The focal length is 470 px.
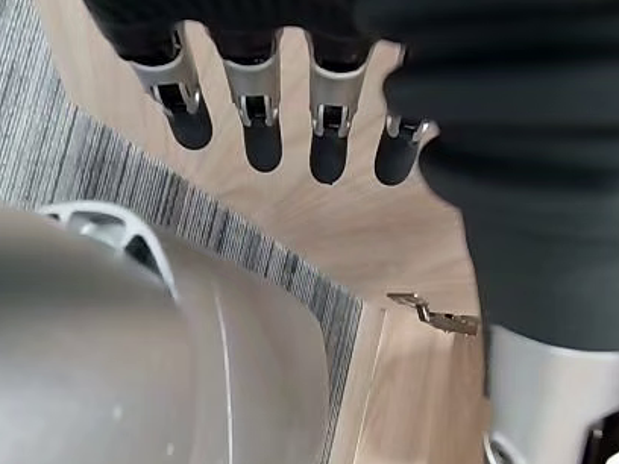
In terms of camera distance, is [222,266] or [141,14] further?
[222,266]

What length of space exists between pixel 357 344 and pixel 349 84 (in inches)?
20.15

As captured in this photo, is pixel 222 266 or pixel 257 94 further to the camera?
pixel 257 94

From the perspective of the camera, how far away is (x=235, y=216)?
1.948ft

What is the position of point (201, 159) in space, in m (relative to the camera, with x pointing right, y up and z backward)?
(-0.100, 0.065, -0.452)

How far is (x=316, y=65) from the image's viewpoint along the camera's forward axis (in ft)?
0.47

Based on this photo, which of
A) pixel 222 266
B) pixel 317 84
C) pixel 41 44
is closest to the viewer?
pixel 222 266

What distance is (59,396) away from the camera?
2.49 inches

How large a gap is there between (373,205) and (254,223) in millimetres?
251

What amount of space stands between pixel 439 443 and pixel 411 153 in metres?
0.53

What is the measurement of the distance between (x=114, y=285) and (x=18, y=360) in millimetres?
21

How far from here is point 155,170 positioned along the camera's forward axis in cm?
56.9

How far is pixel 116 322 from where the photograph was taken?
7.5 centimetres

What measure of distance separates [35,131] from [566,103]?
58.8 centimetres

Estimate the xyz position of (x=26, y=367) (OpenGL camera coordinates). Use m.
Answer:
(-0.038, -0.018, -0.061)

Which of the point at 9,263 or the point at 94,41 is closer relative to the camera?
the point at 9,263

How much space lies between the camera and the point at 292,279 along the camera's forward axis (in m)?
0.61

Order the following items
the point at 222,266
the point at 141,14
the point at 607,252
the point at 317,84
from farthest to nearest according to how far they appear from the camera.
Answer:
the point at 317,84 > the point at 222,266 > the point at 141,14 > the point at 607,252

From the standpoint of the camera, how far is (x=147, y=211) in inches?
22.05

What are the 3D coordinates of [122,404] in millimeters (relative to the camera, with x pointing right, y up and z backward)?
(-29, -27, -71)

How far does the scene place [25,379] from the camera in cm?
6.1

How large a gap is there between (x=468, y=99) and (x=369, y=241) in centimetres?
35.4

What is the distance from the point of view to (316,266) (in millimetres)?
575
